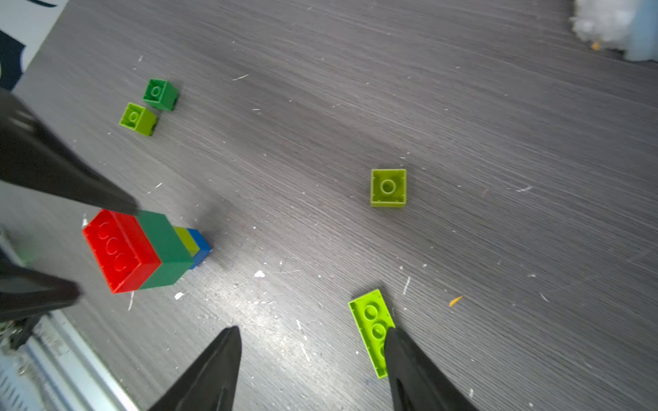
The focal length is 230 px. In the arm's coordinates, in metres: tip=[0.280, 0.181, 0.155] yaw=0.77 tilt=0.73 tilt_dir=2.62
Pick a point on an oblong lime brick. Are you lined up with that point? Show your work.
Oblong lime brick: at (370, 320)
Spot straight below the gripper: (354, 296)
Gap right in the image: about 0.016 m
Gap up in the image: about -0.018 m
Image right, in the arm's axes = (cos(yaw), sin(yaw)) = (cos(0.77), sin(0.77)) = (0.718, 0.696)
Image up, in the arm's axes = (-sin(yaw), cos(yaw)) = (-0.696, 0.718)
Move = gap right * image right + gap up * image up = 0.016 * (0.718, 0.696) + (-0.018) * (-0.696, 0.718) = (0.024, -0.002) m
Goal = tip + move = (0.280, 0.181) + (0.024, -0.002) = (0.304, 0.179) m
Distance to move = sqrt(0.024^2 + (-0.002)^2) = 0.024 m
Lined up (within 0.02 m)? 0.024 >= 0.02, so no
